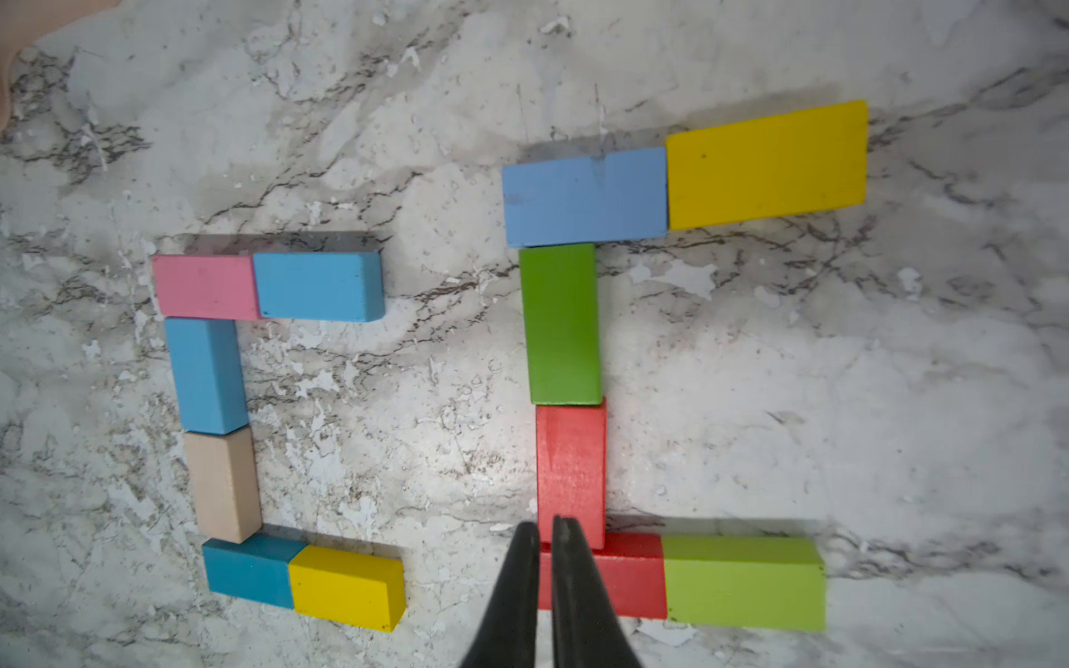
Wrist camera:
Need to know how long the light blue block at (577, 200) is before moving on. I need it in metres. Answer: 0.059 m
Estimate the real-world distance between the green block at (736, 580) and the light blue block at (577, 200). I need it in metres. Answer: 0.157 m
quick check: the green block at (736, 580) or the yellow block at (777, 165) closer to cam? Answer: The yellow block
